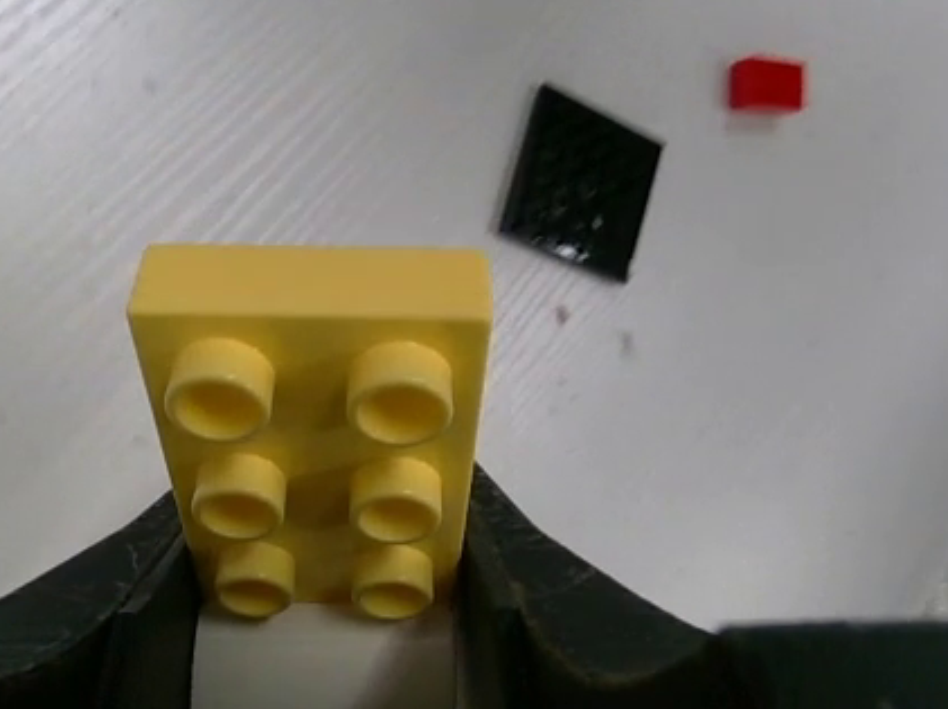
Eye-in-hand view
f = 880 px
### From the camera, how far is the yellow brick? Report lengths in millimeters.
84

